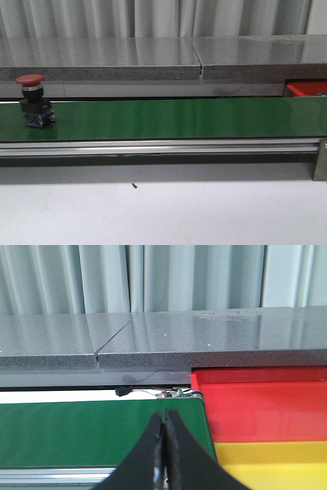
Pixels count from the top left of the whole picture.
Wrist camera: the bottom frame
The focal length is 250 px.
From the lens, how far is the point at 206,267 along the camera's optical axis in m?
1.125

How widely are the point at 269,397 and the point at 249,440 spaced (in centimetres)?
19.1

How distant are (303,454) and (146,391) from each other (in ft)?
1.135

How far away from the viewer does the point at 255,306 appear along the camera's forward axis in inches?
45.31

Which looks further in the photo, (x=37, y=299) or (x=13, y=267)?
(x=37, y=299)

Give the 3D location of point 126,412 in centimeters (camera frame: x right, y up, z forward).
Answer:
(-5.4, -7.8, 38.6)

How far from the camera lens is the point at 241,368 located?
0.578 metres

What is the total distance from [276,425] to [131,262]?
36.14 inches

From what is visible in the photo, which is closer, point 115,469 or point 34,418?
point 115,469

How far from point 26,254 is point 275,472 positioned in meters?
1.307

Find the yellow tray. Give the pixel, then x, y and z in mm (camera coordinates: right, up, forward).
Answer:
(276,465), at (162, -147, 360)

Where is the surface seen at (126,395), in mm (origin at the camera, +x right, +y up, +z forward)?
(-83, -80, 589)

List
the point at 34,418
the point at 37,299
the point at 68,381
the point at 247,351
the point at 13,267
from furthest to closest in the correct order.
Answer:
1. the point at 37,299
2. the point at 13,267
3. the point at 68,381
4. the point at 247,351
5. the point at 34,418

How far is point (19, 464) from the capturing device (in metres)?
0.293

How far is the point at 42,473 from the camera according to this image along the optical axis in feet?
0.943

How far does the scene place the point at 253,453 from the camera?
1.196 feet

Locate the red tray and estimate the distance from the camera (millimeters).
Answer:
[260,403], 508 millimeters

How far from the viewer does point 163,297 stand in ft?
3.879

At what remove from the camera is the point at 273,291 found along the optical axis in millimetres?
1116
